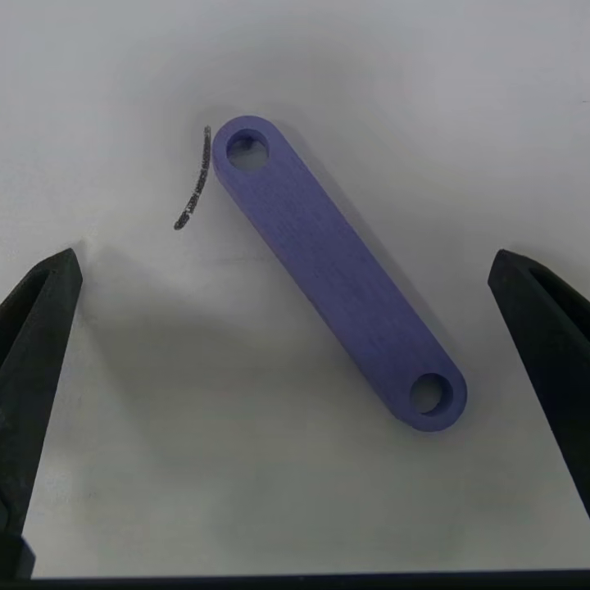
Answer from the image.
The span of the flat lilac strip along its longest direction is 88mm.
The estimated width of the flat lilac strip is 18mm.
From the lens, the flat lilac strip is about 122mm away.
